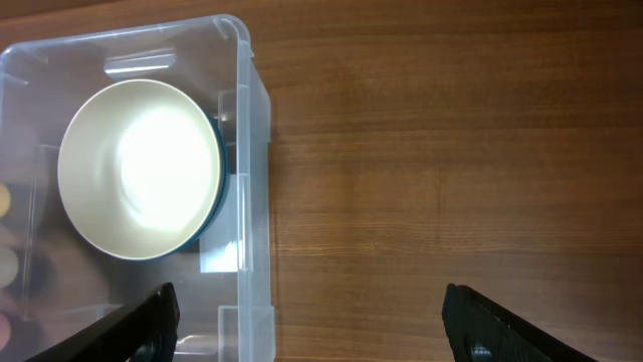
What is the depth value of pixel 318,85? 0.422 metres
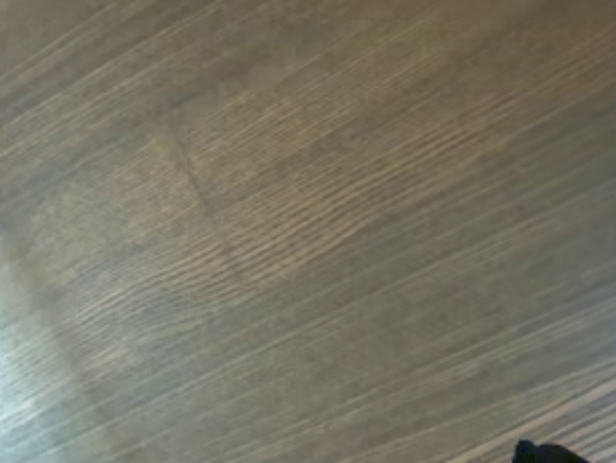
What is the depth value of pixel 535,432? 0.372 metres
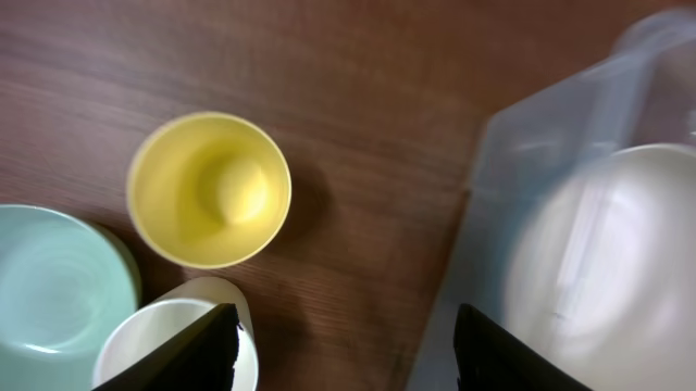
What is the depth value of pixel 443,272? 0.290 metres
